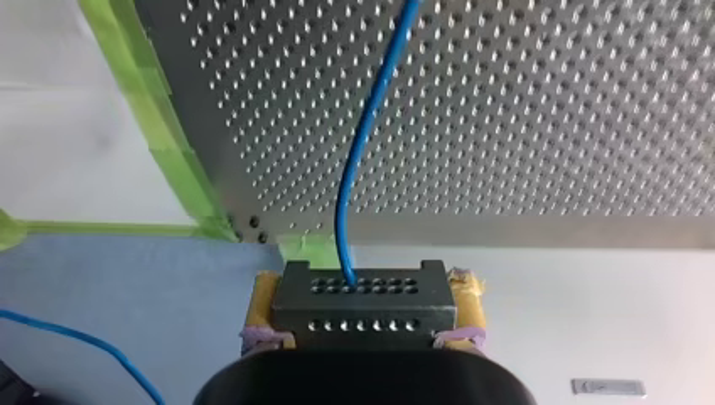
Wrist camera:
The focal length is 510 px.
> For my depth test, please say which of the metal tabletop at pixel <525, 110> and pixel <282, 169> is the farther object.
pixel <282, 169>
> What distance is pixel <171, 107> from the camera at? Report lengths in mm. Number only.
423
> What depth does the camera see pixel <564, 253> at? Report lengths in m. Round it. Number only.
0.56
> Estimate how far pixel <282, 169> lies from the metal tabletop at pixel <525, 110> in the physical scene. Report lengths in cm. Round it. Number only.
22
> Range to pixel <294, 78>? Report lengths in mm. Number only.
398
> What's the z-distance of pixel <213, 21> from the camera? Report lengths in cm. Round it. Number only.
36
